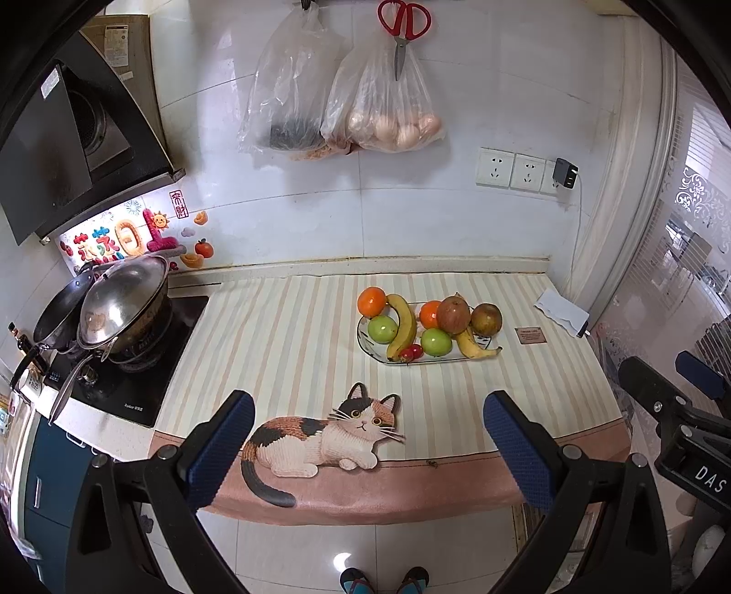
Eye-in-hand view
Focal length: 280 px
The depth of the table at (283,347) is 57.0 cm.
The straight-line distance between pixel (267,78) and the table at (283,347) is 51.7 cm.
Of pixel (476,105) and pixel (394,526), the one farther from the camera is pixel (394,526).
